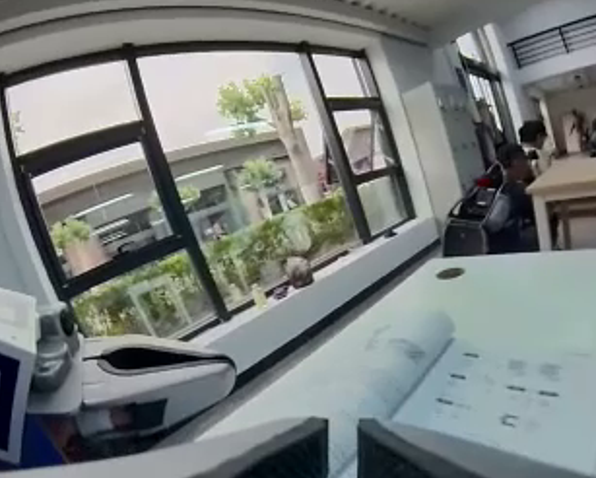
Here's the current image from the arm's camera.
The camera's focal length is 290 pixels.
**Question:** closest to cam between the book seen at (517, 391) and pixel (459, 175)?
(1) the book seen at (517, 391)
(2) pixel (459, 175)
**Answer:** 1

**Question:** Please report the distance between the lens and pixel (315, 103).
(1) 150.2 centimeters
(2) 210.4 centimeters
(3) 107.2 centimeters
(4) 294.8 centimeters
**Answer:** 4

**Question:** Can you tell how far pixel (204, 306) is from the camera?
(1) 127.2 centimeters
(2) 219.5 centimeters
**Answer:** 2

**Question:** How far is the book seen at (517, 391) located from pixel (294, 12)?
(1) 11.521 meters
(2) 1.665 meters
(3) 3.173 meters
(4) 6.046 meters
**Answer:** 3

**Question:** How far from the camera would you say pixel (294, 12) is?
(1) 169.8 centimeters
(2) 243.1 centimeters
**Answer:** 2

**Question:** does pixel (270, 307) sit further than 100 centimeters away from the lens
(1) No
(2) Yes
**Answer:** 2

